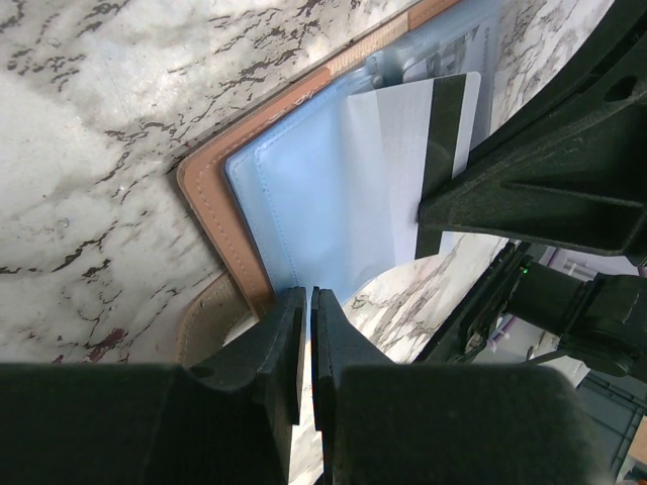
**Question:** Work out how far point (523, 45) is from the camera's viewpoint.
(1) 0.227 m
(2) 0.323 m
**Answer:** 1

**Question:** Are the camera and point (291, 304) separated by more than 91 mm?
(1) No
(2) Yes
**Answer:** 2

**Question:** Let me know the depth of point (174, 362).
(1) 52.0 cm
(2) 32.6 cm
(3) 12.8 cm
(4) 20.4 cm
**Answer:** 3

